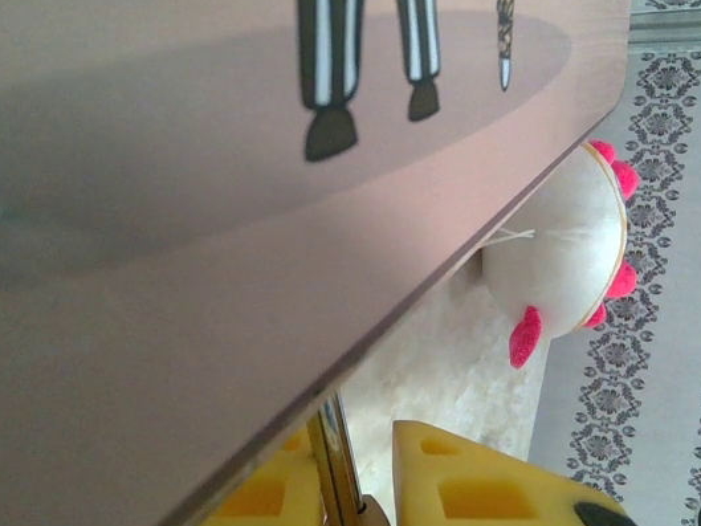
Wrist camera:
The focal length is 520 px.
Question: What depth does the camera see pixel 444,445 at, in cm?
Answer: 8.0

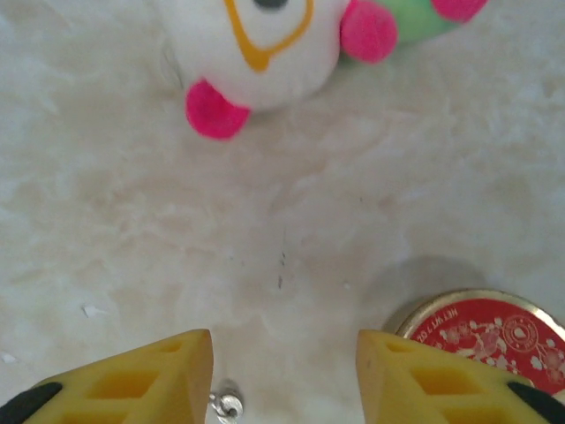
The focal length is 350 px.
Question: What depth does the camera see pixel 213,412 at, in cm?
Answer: 19.0

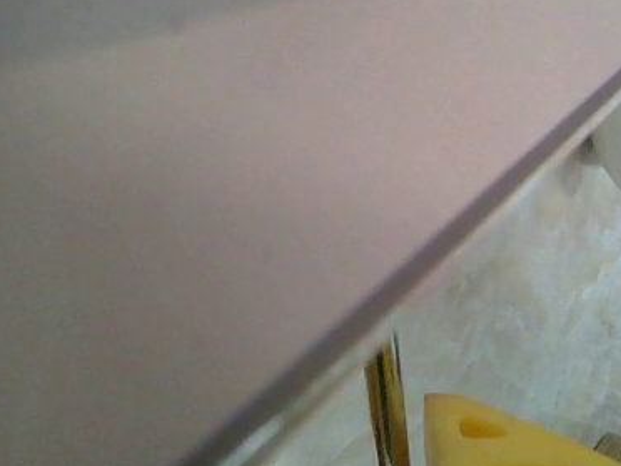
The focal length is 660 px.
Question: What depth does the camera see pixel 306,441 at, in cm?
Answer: 16.6

